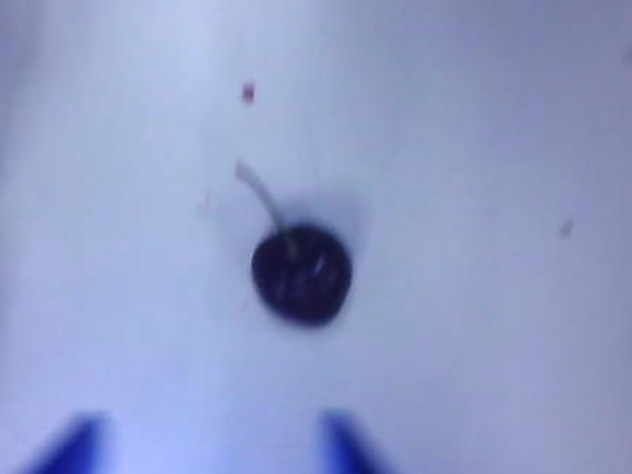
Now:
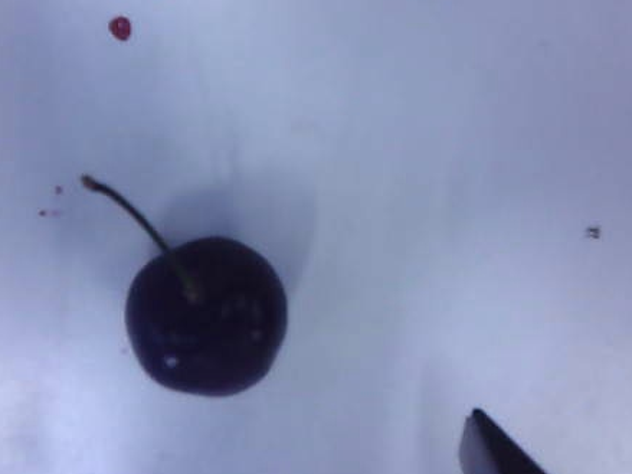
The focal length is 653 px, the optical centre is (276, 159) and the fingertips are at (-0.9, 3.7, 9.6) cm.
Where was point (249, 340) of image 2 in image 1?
[327, 284]
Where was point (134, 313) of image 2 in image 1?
[258, 265]
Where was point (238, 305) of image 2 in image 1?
[321, 262]
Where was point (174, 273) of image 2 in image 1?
[283, 240]
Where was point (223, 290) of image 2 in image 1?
[313, 248]
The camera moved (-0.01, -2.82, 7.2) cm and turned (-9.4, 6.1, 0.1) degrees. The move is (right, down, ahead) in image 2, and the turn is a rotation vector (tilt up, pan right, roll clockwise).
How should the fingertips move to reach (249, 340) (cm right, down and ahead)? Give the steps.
Match in image 1: (327, 284)
Lens distortion: small
Corrected for the turn = (327, 284) rotated by (9.4, -6.1, -0.1) degrees = (257, 175)
Parallax in y = 175 - 340 = -165 px
Pixels from centre = 175 - 159 = 16 px
Depth = (focal length * move down - pixels from centre * move ahead) / parallax = (653 * (-2.82) - 16 * 7.2) / (-165) = (-1841.46 - 115.2) / (-165) = -1956.66 / (-165) = 11.9 cm
Right of the camera = (x - centre x) * depth / focal length = (249 - 276) * 11.9 / 653 = -0.5 cm
Down from the camera = (y - centre y) * depth / focal length = (340 - 159) * 11.9 / 653 = 3.3 cm
From the fingertips = (right, down, depth) - fingertips = (-0.5, 3.3, 11.9) - (-0.9, 3.7, 9.6) = (0.4, -0.4, 2.3) cm
Between the fingers? no
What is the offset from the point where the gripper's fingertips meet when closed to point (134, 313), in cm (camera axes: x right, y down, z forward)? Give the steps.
Match in image 1: (258, 265)
Lens distortion: small
Corrected for the turn = (258, 265) rotated by (9.4, -6.1, -0.1) degrees = (189, 157)
Parallax in y = 157 - 313 = -156 px
Pixels from centre = 157 - 159 = -2 px
Depth = (focal length * move down - pixels from centre * move ahead) / parallax = (653 * (-2.82) - (-2) * 7.2) / (-156) = (-1841.46 - (-14.4)) / (-156) = -1827.06 / (-156) = 11.7 cm
Right of the camera = (x - centre x) * depth / focal length = (134 - 276) * 11.7 / 653 = -2.5 cm
Down from the camera = (y - centre y) * depth / focal length = (313 - 159) * 11.7 / 653 = 2.8 cm
From the fingertips = (right, down, depth) - fingertips = (-2.5, 2.8, 11.7) - (-0.9, 3.7, 9.6) = (-1.6, -0.9, 2.1) cm
Between the fingers? no
